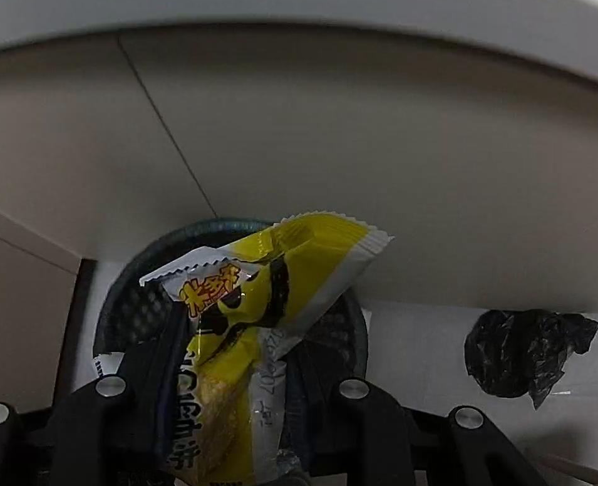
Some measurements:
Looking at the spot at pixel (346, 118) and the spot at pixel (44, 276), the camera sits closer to the spot at pixel (346, 118).
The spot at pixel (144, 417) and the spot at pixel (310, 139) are 21cm apart.
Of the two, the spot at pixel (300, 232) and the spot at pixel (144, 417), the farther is the spot at pixel (300, 232).
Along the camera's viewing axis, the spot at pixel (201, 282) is 11cm out.
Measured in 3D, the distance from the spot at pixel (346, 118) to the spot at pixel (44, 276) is 76cm.
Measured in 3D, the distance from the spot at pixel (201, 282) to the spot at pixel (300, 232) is 3cm.
